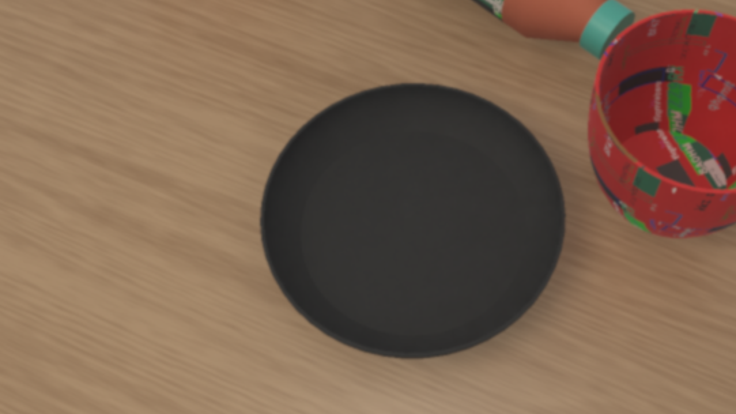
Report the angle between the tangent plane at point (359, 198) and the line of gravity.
90°

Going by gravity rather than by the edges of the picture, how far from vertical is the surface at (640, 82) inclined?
14°

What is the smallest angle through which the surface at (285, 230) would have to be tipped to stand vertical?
49°

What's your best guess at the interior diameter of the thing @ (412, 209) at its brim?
0.141 metres

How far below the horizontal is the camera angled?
63°

